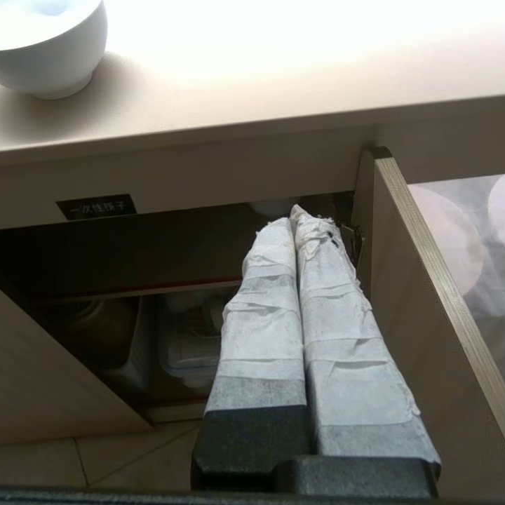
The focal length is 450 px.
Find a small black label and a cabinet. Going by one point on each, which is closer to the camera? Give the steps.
Small black label: at (96, 208), depth ~ 39.8 cm
Cabinet: at (142, 280), depth ~ 73.5 cm
Comparison: 39.8 < 73.5
Closer: small black label
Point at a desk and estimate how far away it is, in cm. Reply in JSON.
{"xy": [226, 104], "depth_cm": 33.3}
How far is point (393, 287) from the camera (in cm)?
35.9
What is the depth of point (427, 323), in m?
0.312
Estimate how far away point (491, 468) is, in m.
0.264
